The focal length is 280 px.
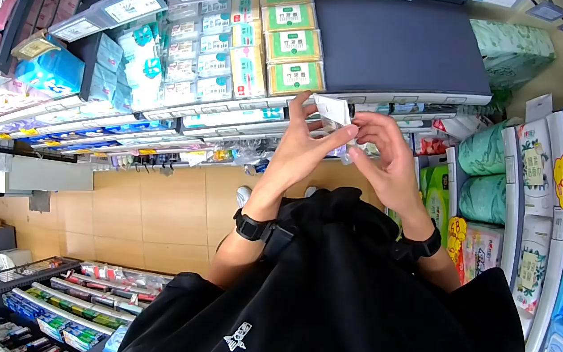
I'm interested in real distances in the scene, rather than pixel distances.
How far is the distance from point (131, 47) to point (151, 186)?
1307 mm

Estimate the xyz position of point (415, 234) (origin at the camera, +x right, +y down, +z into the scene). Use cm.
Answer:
(20.0, 8.6, 36.9)

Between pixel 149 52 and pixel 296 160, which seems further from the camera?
pixel 149 52

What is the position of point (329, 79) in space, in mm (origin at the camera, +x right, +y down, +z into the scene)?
(108, -208, 570)

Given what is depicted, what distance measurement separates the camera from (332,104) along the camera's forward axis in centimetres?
39.5

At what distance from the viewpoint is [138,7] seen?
0.226 m

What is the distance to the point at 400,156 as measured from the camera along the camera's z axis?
33.8 centimetres

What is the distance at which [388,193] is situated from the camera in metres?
0.349

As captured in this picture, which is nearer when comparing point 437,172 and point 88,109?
point 88,109

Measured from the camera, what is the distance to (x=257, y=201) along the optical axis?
38.7 cm

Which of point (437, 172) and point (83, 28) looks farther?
point (437, 172)

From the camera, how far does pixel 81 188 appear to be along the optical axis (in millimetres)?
1717

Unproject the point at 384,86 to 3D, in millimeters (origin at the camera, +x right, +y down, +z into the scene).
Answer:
(244, -204, 590)

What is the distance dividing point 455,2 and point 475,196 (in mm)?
558

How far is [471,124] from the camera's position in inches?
37.39

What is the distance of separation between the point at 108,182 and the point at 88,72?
60.81 inches

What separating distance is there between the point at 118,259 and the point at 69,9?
1755mm

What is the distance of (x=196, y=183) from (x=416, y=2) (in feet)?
5.034

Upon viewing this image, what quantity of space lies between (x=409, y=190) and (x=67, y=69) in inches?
23.45

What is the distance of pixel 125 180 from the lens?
5.502ft

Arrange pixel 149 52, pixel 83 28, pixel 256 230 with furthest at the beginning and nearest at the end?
pixel 149 52, pixel 256 230, pixel 83 28

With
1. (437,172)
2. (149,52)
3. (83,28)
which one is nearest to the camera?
(83,28)

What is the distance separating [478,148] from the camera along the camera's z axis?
66.8cm
